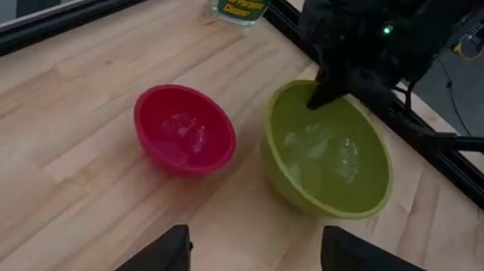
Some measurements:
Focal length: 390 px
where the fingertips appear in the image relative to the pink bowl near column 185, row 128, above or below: below
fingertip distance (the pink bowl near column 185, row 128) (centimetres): 38
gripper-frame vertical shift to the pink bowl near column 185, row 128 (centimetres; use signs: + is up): -5
